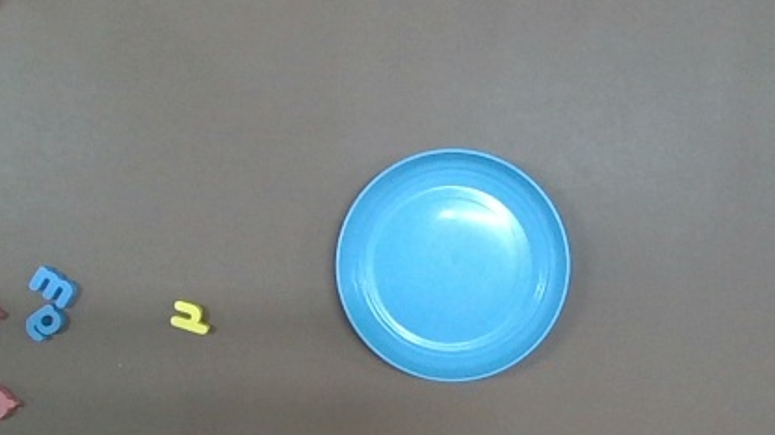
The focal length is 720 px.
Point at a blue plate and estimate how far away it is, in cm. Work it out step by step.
Location: (454, 242)
Endpoints: (337, 264), (569, 264)
Span in the image = 569 − 337 = 232 px
Physical span ≈ 19.8 cm
Distance = focal length × physical span ÷ span in the image = 720 × 19.8 ÷ 232 = 61.4 cm
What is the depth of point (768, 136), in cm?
62.1
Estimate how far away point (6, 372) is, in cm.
64.9
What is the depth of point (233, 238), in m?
0.633
